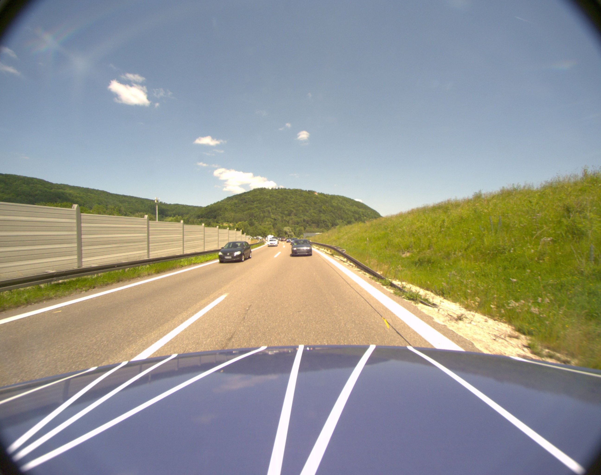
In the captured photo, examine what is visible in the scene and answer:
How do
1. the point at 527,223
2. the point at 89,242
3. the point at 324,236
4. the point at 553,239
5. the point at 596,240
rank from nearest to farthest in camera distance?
the point at 596,240, the point at 553,239, the point at 527,223, the point at 89,242, the point at 324,236

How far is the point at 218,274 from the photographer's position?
1051 cm

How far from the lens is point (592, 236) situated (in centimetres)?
513

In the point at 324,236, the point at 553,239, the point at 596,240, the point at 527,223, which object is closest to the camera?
the point at 596,240

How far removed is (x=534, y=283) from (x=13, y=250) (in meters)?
15.3

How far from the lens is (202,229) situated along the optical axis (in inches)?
805

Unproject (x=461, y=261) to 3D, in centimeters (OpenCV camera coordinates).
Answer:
(607, 83, 803)

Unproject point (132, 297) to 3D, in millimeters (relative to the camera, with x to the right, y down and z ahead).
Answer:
(-5208, 1785, 6502)

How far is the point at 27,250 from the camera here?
7.31 metres

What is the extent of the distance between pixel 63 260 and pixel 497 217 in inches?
711

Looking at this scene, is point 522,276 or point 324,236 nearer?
point 522,276

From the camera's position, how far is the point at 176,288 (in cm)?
762

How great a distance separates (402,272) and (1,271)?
44.2ft

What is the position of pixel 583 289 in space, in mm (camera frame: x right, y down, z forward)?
(5805, 1021, 4351)

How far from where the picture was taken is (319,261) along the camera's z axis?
1371 centimetres

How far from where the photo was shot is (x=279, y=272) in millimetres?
10258

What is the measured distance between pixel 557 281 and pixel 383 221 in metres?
20.8

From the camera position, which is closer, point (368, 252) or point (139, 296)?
point (139, 296)

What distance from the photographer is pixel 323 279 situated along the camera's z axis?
8.16 meters

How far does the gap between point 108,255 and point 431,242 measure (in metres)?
16.3

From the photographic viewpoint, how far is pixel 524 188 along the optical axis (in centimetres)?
1387

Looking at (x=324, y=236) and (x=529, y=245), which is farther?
(x=324, y=236)

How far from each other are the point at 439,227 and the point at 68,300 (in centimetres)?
1645
